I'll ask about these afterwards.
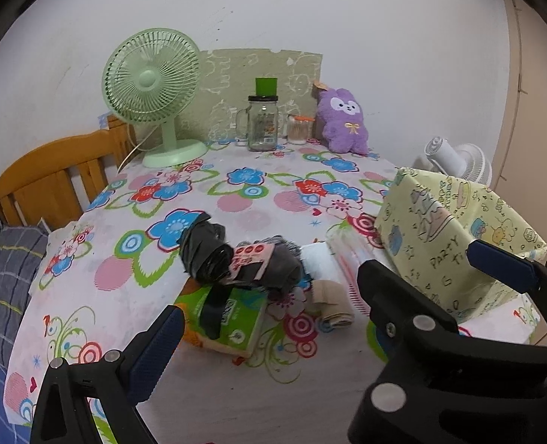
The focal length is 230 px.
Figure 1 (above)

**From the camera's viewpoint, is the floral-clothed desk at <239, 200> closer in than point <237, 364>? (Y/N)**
N

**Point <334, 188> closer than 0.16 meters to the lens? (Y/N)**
N

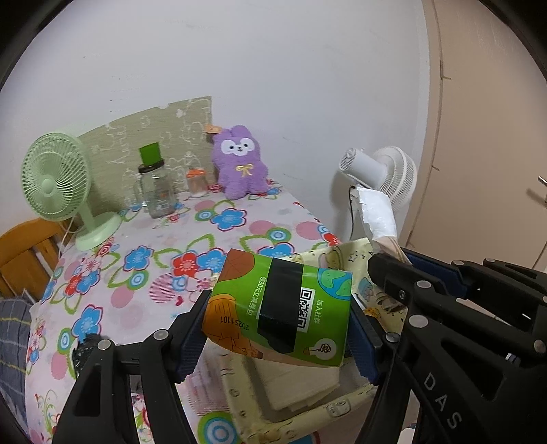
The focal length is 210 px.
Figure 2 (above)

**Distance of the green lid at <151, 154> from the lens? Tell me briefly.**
Depth: 0.401 meters.

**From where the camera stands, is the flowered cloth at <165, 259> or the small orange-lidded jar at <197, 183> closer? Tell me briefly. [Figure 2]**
The flowered cloth is closer to the camera.

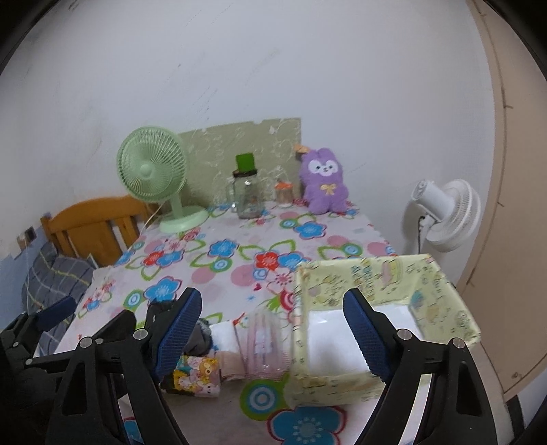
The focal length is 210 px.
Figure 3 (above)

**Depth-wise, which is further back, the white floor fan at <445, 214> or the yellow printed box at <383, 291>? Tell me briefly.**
The white floor fan sits farther back.

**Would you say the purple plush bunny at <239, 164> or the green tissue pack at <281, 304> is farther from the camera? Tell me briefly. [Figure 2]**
That's the purple plush bunny.

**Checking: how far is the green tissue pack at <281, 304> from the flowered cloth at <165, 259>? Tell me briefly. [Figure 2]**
roughly 0.339 meters

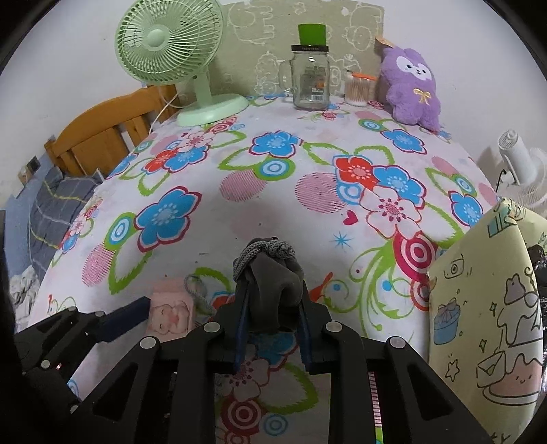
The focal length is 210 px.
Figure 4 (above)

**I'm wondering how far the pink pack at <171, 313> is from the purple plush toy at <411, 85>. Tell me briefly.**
Looks like 0.516 meters.

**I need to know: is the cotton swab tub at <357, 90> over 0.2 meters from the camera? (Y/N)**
Y

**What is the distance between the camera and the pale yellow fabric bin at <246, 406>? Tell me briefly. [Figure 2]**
Around 0.106 meters.

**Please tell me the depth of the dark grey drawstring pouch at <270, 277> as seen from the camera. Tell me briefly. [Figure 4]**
0.104 meters, roughly.

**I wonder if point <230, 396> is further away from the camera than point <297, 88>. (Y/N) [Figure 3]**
N

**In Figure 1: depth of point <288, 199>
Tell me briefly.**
Looks like 0.352 meters.

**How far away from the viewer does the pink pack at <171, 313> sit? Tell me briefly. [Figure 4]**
It's about 0.124 meters away.

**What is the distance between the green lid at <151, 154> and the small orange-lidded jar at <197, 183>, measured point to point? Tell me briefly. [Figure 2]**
roughly 0.158 meters

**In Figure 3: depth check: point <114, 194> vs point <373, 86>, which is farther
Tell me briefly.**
Probably point <114, 194>.

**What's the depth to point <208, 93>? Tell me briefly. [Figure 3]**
I'd say 0.552 meters.

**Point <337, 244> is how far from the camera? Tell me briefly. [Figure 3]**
Approximately 0.457 meters.

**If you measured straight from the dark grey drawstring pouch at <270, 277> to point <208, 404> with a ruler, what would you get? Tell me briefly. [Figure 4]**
Around 0.068 meters, point to point.

